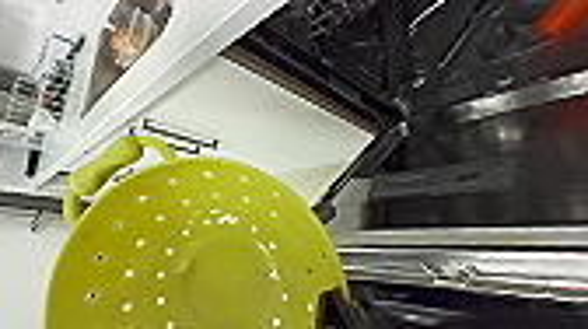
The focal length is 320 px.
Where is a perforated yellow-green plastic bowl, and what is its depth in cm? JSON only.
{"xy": [197, 250], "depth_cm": 18.4}
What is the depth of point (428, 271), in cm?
35.2
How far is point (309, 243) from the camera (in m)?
0.17
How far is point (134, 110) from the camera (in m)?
0.76
